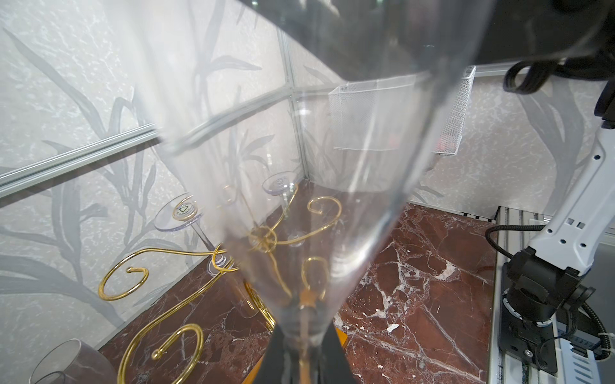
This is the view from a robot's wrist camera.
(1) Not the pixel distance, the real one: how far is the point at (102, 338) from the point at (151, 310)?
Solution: around 12.2 centimeters
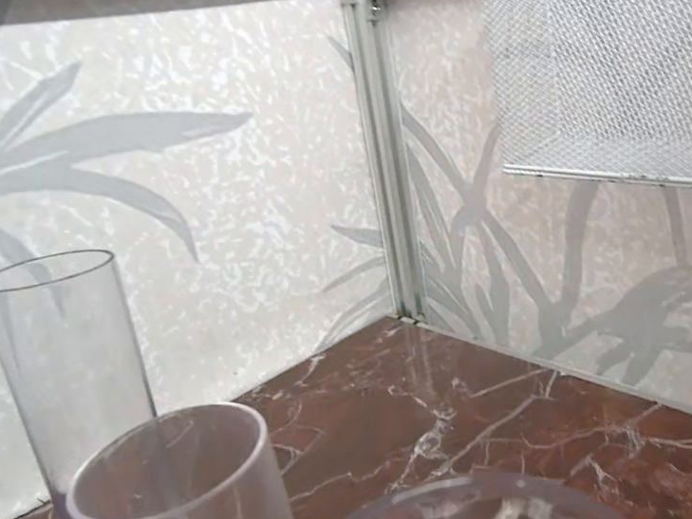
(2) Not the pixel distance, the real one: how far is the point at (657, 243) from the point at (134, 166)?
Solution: around 48.6 centimeters
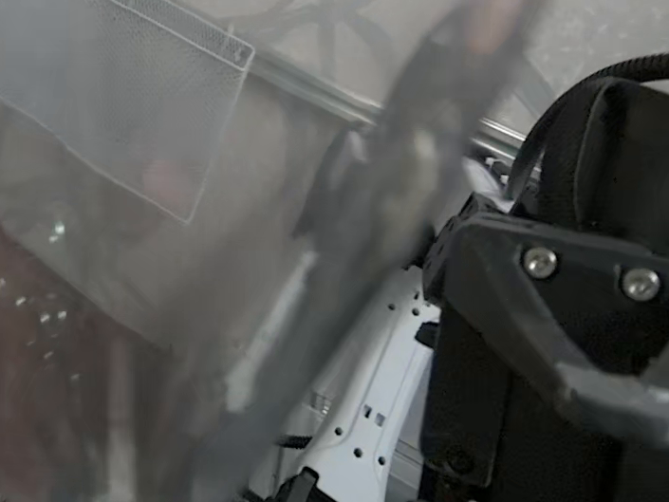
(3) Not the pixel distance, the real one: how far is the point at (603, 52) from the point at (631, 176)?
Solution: around 47.2 centimeters
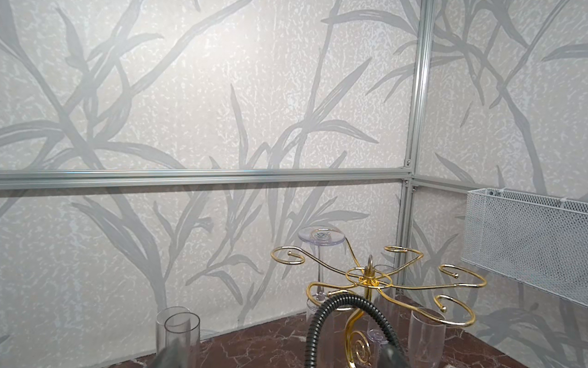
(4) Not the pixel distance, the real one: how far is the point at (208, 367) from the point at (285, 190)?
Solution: around 44.5 centimeters
